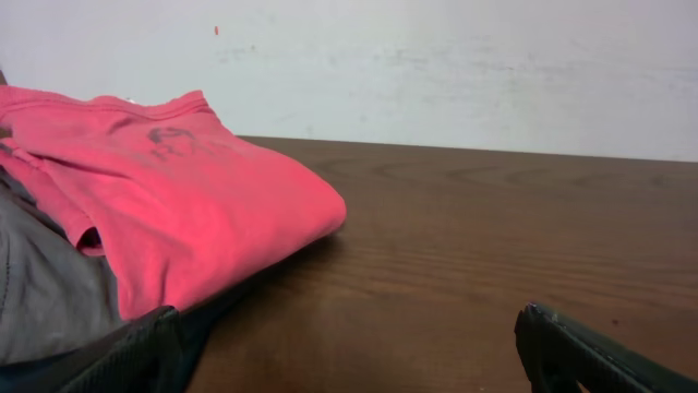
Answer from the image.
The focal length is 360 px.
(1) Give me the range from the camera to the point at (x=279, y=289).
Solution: 0.317 m
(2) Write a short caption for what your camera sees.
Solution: Clothes piled on a wooden surface
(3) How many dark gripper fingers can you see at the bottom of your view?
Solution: Two
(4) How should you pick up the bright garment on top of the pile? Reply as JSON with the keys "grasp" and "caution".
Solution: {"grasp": "pinch a raised fold or loose edge of the garment and lift slowly", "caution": "avoid catching the darker fabric underneath"}
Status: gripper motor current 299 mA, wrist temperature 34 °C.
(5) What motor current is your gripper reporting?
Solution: My gripper motor current is 299 mA.
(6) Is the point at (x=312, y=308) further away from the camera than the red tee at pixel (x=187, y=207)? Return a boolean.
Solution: true
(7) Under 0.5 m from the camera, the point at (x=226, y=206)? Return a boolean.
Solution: true
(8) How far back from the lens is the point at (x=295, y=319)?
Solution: 0.291 m
